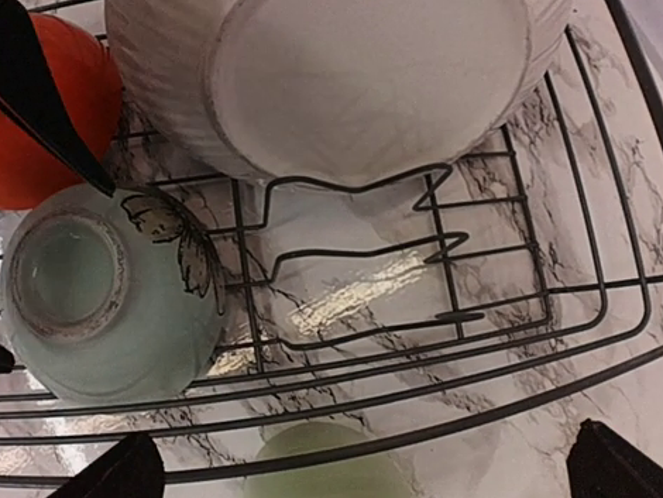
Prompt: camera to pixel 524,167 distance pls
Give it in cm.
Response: roughly 29.0cm

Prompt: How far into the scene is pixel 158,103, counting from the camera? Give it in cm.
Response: roughly 17.6cm

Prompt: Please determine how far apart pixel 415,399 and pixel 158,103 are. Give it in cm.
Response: roughly 19.7cm

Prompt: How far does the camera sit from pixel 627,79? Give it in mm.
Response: roughly 315mm

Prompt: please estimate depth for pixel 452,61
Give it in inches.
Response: roughly 6.5in

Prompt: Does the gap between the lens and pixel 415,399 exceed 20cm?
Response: yep

